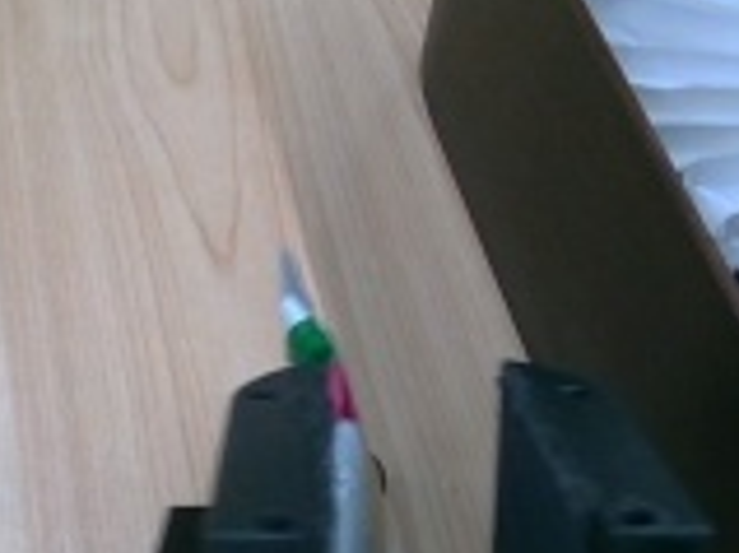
Straight-line distance, pixel (262, 178) to pixel (239, 20)?
[A] 3 cm
[B] 8 cm
[C] 5 cm
Answer:
[C] 5 cm
Looking at this photo, is pixel (113, 113) or pixel (406, 420) farther from where the picture was taken?
[A] pixel (406, 420)
[B] pixel (113, 113)
Answer:
[B] pixel (113, 113)
Quick one: depth of pixel (262, 178)?
[A] 4 cm
[B] 21 cm
[C] 2 cm
[D] 10 cm
Answer:
[B] 21 cm
